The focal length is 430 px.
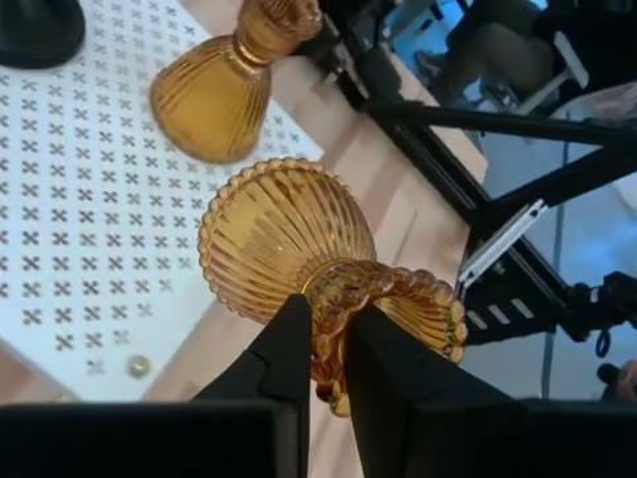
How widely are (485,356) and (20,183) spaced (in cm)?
221.0

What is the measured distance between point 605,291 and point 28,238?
81.2 cm

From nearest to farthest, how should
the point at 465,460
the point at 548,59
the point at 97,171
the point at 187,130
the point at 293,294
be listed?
the point at 465,460, the point at 293,294, the point at 97,171, the point at 187,130, the point at 548,59

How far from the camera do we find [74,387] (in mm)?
168

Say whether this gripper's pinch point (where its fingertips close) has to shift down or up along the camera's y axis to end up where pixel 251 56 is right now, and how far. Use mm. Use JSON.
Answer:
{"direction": "up", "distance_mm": 116}

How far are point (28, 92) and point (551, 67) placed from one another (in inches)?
89.94

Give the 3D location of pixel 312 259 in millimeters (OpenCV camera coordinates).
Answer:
(-2, 6, 125)

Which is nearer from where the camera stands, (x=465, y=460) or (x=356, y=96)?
(x=465, y=460)

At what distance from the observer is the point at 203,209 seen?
244mm

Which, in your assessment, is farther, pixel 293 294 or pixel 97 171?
pixel 97 171

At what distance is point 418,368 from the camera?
0.069 metres

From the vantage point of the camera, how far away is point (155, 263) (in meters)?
0.215

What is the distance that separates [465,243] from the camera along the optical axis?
68.8 centimetres

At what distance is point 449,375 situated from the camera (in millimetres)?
67

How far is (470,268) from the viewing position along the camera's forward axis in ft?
2.103

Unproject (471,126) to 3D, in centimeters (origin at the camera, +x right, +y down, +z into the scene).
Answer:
(21.0, -15.5, 61.0)

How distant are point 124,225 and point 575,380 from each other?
2946mm

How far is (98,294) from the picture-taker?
191 millimetres

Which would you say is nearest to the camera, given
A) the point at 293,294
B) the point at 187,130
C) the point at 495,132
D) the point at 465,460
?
the point at 465,460

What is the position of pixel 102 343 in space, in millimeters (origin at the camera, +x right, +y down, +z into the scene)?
(-95, 46, 182)

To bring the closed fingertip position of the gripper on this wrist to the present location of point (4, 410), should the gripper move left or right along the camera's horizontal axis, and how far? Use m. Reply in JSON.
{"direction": "left", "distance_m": 0.028}

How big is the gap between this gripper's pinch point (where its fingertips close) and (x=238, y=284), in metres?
0.034

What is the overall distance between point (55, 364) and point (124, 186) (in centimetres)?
9.6

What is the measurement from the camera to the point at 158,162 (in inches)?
9.39

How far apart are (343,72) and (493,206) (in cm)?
30.6

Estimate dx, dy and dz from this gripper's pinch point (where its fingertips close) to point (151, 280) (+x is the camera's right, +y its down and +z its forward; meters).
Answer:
(-0.086, 0.000, 0.100)

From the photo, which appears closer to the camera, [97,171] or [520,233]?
[97,171]
